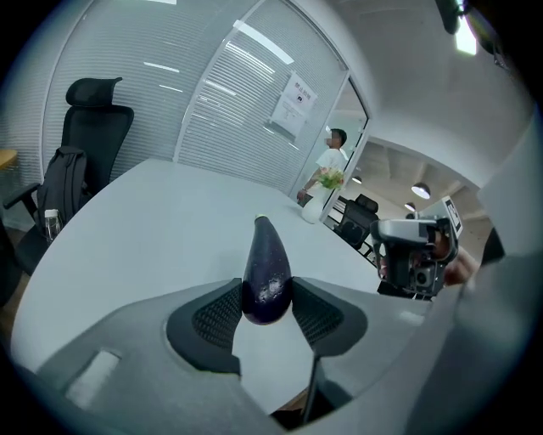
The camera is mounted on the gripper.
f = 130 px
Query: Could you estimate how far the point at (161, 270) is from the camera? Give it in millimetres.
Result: 163 millimetres
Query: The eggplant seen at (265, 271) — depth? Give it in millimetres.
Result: 100 millimetres
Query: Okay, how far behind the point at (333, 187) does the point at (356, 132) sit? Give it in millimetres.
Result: 975 millimetres
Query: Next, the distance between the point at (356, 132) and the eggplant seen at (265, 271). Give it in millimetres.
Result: 2407 millimetres
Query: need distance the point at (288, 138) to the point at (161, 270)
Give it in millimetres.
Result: 1225 millimetres
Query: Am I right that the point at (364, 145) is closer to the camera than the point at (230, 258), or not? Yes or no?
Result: no
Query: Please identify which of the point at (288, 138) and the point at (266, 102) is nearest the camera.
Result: the point at (266, 102)
